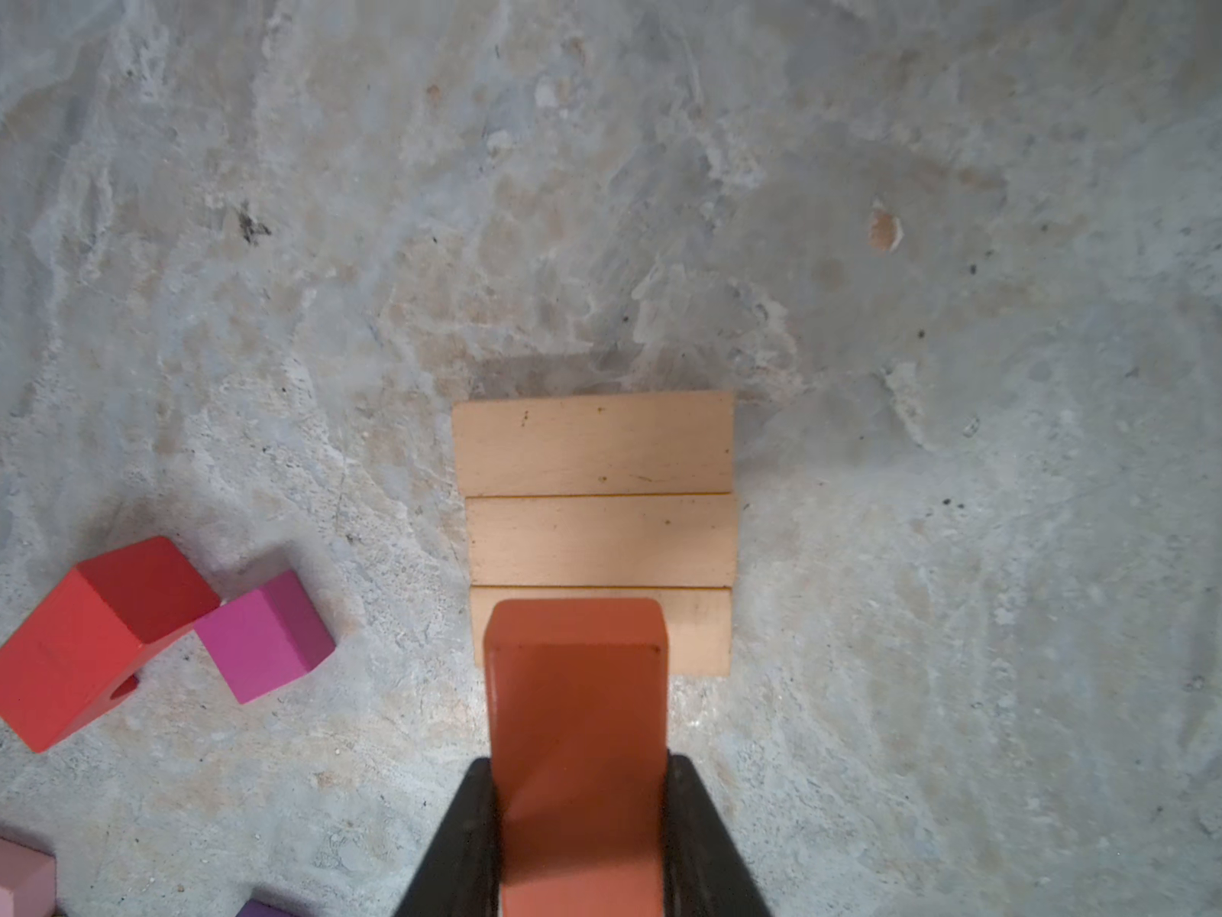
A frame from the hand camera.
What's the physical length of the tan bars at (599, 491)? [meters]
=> 0.075
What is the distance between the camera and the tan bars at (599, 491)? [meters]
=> 0.140
